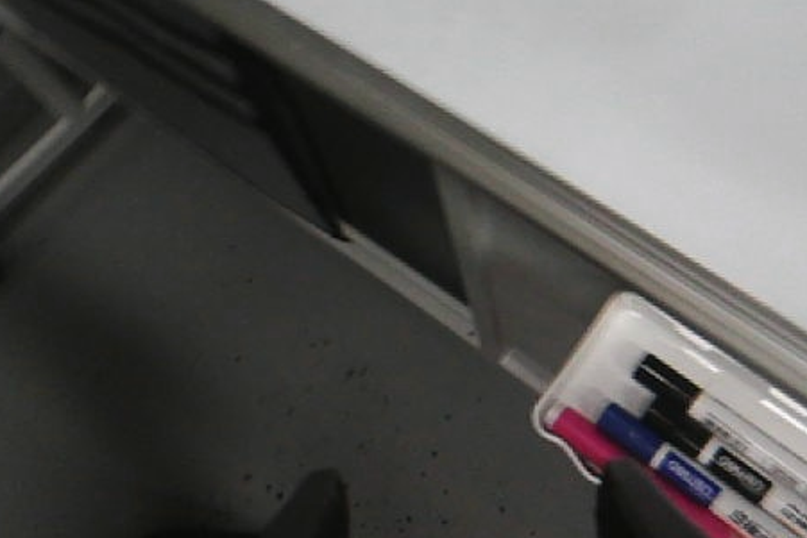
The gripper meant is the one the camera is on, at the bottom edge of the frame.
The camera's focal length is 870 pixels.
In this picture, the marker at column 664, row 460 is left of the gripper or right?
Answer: Right for the marker at column 664, row 460.
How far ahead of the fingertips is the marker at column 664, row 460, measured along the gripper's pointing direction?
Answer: Around 0.257m forward.
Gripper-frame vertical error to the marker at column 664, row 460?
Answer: The gripper should go 0.148m down.
